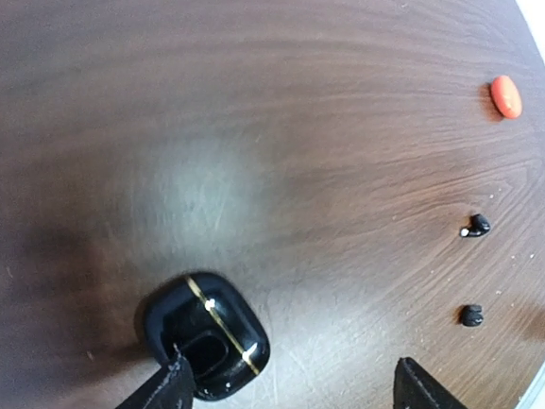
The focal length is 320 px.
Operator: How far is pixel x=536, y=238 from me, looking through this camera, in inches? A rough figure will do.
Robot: 11 inches
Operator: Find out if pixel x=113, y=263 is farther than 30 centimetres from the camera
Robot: no
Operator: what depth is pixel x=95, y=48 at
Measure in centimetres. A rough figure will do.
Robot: 13 centimetres
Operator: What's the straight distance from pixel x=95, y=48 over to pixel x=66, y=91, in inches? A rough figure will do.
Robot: 1 inch
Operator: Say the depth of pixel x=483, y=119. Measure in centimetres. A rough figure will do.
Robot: 26 centimetres
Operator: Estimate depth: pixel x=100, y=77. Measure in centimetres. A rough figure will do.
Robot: 13 centimetres
